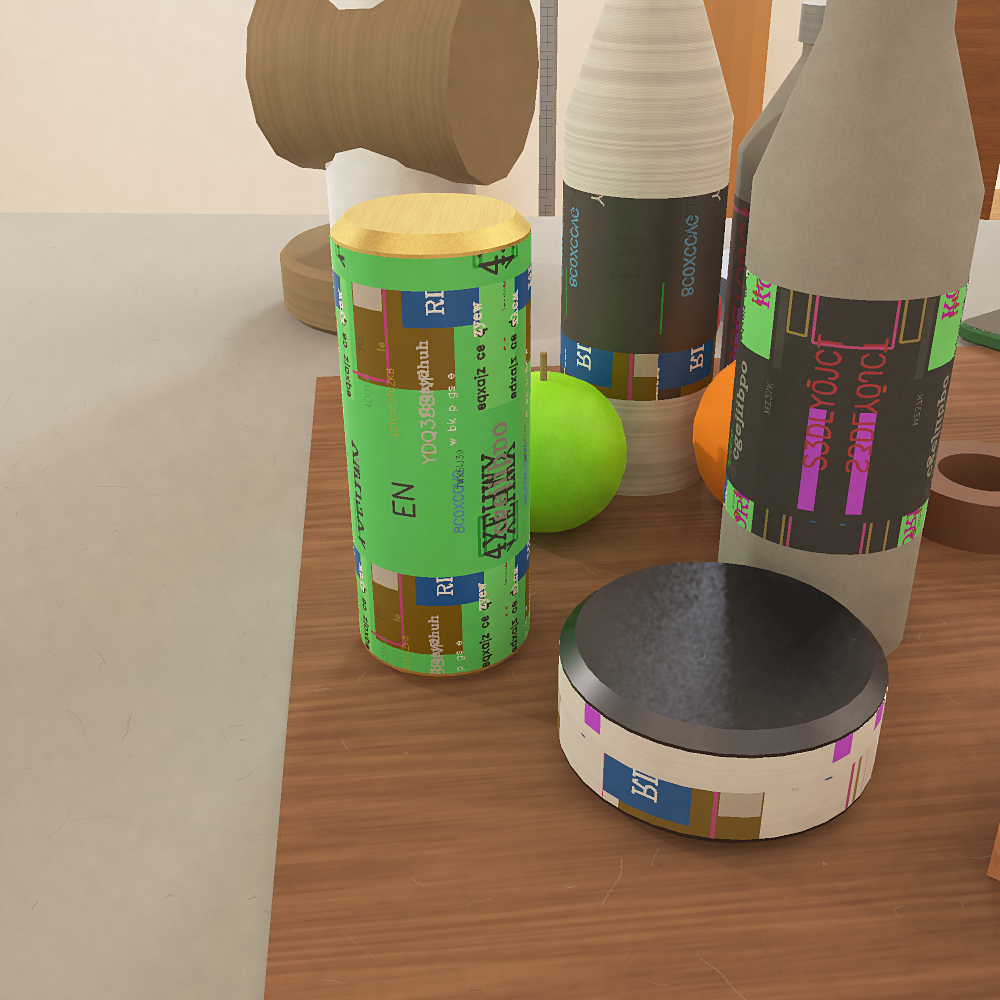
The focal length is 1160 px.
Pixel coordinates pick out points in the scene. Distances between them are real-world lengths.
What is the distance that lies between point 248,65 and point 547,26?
83.84 inches

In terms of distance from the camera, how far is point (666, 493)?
1.483ft

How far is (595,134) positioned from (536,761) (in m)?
0.214

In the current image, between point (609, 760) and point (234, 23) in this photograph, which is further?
point (234, 23)

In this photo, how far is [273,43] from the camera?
1.906 feet

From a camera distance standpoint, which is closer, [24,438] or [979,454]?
[979,454]

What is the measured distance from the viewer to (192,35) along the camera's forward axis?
10.621ft

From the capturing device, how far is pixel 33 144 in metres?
3.165

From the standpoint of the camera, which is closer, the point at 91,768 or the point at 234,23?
the point at 91,768

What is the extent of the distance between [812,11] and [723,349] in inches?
5.21

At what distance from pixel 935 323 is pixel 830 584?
0.080 meters

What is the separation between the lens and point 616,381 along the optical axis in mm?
430

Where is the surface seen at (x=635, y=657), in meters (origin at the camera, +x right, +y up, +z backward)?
(0.035, -0.040, -0.295)

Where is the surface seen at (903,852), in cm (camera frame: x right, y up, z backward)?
(9.8, -8.6, -28.2)

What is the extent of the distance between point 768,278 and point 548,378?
114mm

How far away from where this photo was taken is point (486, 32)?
572mm

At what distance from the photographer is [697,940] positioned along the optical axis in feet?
0.848

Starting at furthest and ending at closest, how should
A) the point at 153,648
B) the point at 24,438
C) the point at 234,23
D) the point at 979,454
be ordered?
the point at 234,23 > the point at 24,438 > the point at 979,454 > the point at 153,648

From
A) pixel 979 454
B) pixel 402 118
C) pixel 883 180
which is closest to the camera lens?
pixel 883 180

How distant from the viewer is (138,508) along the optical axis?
17.57 inches

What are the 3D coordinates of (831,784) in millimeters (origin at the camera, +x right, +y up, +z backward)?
(80, -69, -279)

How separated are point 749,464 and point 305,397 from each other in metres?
0.268

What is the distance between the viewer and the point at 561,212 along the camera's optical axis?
4015 millimetres
